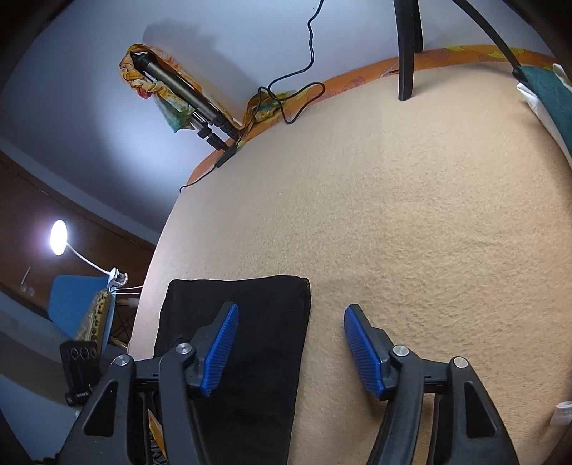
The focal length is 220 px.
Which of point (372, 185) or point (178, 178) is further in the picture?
point (178, 178)

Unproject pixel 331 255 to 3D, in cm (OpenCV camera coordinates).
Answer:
(3.1, 0.6, 15.1)

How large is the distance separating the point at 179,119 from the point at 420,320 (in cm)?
46.8

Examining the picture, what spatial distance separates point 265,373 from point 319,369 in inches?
1.36

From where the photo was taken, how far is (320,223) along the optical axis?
0.169m

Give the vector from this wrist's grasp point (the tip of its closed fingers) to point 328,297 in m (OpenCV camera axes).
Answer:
(0.025, -0.004, 0.009)

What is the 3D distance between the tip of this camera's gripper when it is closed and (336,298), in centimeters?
3.1

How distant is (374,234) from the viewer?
0.448 feet

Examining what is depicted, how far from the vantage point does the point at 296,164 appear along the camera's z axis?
0.741 feet

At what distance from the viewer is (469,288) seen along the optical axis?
0.091 m

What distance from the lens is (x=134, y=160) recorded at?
67.0cm

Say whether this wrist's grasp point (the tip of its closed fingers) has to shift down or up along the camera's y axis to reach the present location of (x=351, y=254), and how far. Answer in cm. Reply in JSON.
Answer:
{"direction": "up", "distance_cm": 3.1}

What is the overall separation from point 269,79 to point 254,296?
16.10 inches

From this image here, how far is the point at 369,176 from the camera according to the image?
6.13 inches

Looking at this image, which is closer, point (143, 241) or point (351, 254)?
point (351, 254)

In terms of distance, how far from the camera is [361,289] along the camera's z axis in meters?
0.128

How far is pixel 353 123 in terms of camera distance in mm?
191

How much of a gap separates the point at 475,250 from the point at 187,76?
47.2cm

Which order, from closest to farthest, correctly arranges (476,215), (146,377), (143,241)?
(146,377), (476,215), (143,241)

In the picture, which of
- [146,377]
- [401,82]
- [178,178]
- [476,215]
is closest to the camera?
[146,377]

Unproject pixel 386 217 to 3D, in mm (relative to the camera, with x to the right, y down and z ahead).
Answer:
(66, -19, 136)

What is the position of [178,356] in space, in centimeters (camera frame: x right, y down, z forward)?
(-4.0, 4.0, 6.7)

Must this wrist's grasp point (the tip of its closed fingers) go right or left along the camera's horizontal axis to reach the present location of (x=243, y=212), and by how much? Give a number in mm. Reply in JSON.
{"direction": "left", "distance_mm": 51}

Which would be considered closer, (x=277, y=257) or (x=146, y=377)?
(x=146, y=377)

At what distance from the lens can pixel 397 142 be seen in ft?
0.490

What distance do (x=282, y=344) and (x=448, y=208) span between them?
13.8 centimetres

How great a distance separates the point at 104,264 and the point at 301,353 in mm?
1663
